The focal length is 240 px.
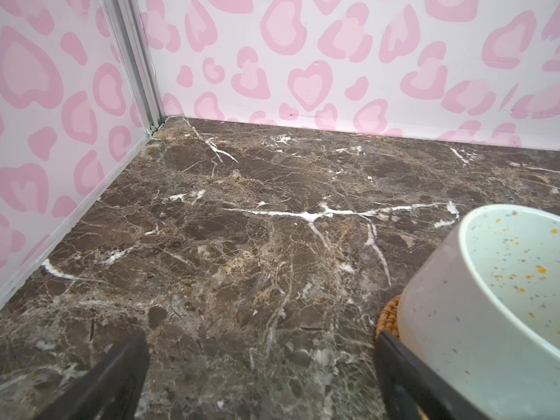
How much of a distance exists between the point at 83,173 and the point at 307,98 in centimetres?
37.3

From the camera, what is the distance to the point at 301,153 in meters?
0.36

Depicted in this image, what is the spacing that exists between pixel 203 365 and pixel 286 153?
275mm

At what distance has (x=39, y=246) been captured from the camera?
26.6 cm

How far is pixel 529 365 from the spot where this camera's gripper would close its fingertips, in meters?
0.11

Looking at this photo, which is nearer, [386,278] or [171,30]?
[386,278]

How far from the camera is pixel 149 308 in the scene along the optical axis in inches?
7.42

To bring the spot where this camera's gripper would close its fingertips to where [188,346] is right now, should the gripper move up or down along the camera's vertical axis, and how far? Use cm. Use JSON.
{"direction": "down", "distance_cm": 4.6}

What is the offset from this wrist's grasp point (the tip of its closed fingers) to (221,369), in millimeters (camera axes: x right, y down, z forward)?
(-34, 57, 72)

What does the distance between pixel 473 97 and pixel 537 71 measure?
0.238ft

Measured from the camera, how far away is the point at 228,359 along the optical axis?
0.561ft

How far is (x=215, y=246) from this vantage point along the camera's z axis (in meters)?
0.24

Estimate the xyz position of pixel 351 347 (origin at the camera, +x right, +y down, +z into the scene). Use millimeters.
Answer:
(53, 98, 185)

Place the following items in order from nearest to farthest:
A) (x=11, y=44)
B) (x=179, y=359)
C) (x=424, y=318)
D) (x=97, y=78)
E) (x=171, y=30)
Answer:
(x=424, y=318)
(x=179, y=359)
(x=11, y=44)
(x=97, y=78)
(x=171, y=30)

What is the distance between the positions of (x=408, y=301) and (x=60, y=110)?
1.378ft

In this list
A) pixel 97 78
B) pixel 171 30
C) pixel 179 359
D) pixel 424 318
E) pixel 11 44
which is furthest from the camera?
pixel 171 30

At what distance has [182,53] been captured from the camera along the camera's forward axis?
1.259ft

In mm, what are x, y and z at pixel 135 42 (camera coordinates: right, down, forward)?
(-231, -250, 354)

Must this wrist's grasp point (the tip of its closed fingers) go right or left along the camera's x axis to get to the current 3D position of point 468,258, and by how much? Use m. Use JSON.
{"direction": "right", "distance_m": 0.099}

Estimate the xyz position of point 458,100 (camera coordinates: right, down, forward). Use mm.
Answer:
(286, -165, 408)

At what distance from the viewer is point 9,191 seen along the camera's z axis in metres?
0.23

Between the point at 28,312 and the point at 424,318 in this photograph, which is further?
the point at 28,312

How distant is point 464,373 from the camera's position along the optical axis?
128 mm

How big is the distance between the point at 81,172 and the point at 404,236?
428mm

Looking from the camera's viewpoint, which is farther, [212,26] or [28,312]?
[212,26]

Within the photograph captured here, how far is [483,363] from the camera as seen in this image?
11.8 centimetres

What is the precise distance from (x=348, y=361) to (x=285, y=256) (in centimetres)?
9.5
